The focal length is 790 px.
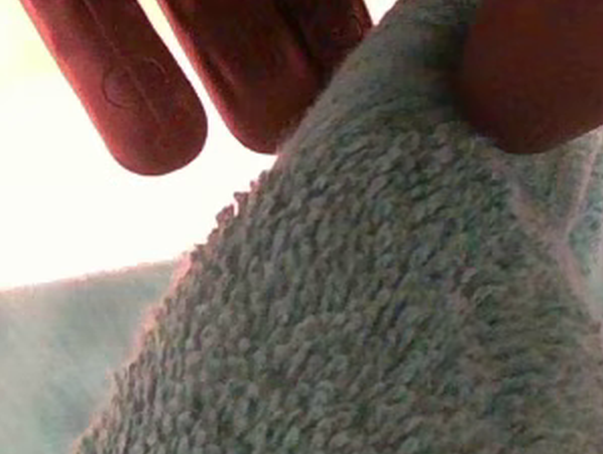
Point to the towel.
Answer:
[386,436]

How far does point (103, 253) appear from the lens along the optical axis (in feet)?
1.419

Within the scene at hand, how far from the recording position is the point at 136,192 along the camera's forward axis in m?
0.486

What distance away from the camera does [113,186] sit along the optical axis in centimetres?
50.1

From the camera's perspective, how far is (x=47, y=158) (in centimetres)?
56.9

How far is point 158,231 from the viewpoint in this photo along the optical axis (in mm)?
440
